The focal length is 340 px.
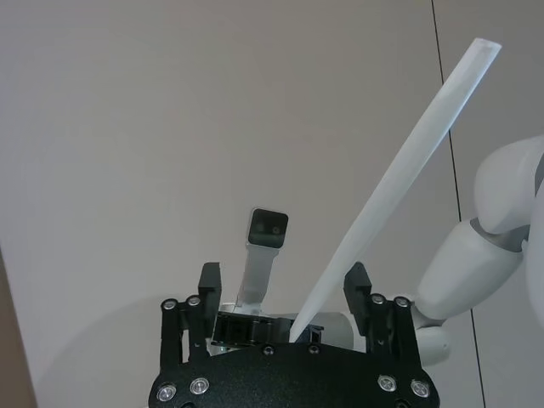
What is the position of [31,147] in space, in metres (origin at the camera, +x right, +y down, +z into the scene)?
(-0.483, -0.118, 0.668)

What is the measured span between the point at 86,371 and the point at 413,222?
83.7 cm

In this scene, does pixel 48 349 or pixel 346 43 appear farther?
pixel 346 43

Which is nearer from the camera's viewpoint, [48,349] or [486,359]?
[48,349]

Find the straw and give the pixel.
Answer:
(400,167)

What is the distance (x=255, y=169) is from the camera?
2.522 feet

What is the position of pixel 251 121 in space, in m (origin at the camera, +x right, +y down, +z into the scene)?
(-0.045, -0.191, 0.762)

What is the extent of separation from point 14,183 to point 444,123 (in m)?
0.80

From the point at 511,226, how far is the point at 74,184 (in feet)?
2.50

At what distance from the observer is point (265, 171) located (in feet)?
2.54

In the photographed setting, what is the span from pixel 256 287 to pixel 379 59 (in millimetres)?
694

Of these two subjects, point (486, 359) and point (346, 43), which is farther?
point (486, 359)

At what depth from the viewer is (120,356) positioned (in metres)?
0.72

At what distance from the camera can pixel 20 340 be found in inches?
26.33

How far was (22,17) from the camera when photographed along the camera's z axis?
65.7 centimetres

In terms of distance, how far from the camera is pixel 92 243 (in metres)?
0.70

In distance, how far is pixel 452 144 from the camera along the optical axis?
2.875ft

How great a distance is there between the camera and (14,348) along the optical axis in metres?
0.65
